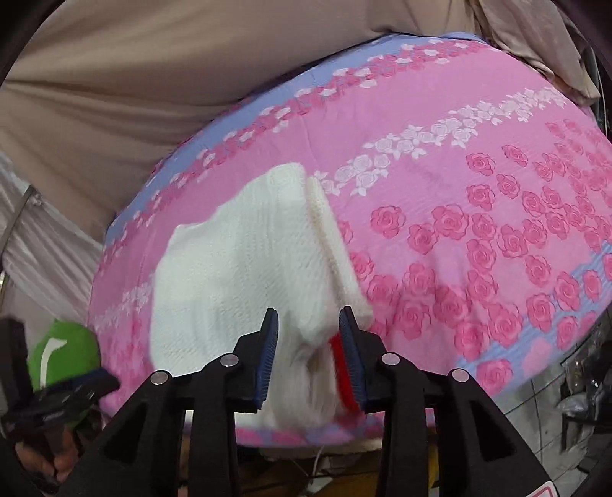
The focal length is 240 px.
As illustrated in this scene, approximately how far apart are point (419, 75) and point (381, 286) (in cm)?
39.2

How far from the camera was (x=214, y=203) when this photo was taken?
382 mm

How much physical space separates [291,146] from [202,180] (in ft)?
0.71

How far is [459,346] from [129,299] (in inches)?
22.47

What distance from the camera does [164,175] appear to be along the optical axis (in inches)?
23.57

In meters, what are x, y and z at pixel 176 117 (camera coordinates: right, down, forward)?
(-0.397, -0.425, 0.565)

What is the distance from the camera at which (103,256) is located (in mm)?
670

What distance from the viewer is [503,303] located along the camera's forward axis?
0.461 feet

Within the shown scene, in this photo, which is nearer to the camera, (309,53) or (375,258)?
(375,258)

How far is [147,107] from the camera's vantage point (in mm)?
488

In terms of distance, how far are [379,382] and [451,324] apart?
0.419 ft

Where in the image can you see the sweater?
[230,268]

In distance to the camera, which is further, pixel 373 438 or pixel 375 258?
pixel 375 258

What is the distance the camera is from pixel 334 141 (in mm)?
311

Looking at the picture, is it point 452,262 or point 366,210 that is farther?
point 366,210

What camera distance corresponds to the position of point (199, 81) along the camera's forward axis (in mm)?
465

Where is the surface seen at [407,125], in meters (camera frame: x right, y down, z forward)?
(0.138, -0.174, 0.265)

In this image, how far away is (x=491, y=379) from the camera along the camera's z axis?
121 mm
